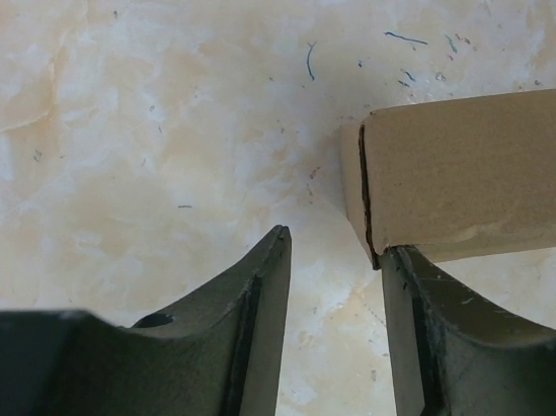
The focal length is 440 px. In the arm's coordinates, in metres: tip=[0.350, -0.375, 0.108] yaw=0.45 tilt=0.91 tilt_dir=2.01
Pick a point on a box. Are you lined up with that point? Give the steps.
Box: at (553, 167)
Spot straight below the gripper: (334, 224)
Offset right in the picture ≈ 0.068 m
Offset up in the picture ≈ 0.024 m
Picture right, in the arm's axes = (cos(yaw), sin(yaw)) = (cos(0.45), sin(0.45)) = (0.900, 0.435)
Picture up, in the arm's axes = (-sin(yaw), cos(yaw)) = (-0.435, 0.900)
Move = offset right × picture right + offset up × picture up = 0.068 × (0.900, 0.435) + 0.024 × (-0.435, 0.900) = (0.051, 0.051) m
Target = tip + move = (0.350, -0.375) + (0.051, 0.051) = (0.401, -0.324) m
Length of the move = √(0.051² + 0.051²) = 0.072 m
Lined up (within 0.02 m)? 0.072 ≥ 0.02, so no
